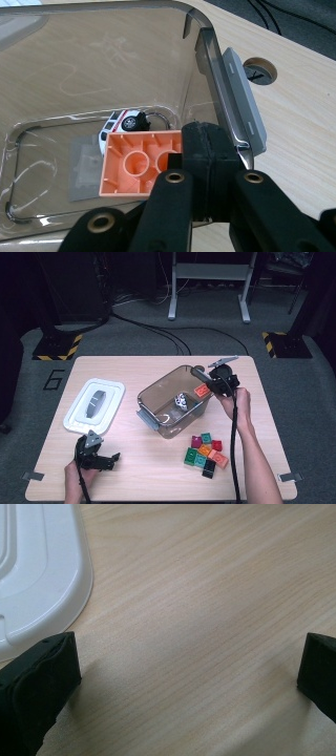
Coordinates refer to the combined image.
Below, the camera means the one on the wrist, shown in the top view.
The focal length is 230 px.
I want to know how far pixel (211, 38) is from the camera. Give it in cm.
Maybe 16.2 centimeters.
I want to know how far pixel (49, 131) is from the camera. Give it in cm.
Maybe 26.9 centimeters.
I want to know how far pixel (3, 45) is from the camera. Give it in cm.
Maybe 19.2 centimeters.
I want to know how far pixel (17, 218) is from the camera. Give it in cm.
Maybe 22.9 centimeters.
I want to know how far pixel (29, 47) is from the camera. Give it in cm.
Maybe 19.7 centimeters.
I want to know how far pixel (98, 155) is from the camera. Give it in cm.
Maybe 25.4 centimeters.
